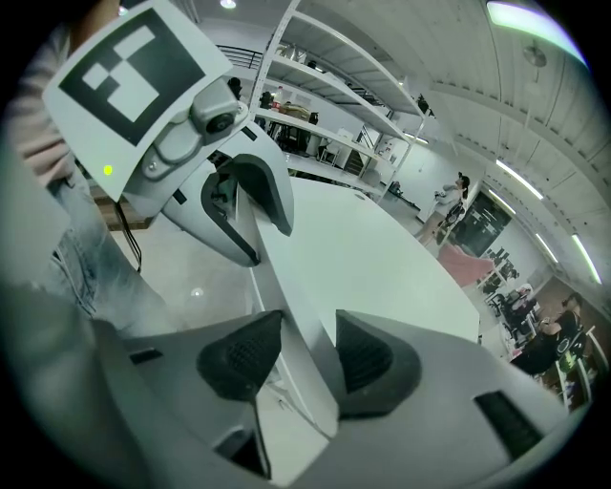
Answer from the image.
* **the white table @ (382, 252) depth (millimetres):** 360
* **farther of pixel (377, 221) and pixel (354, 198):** pixel (354, 198)
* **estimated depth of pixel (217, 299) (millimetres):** 817
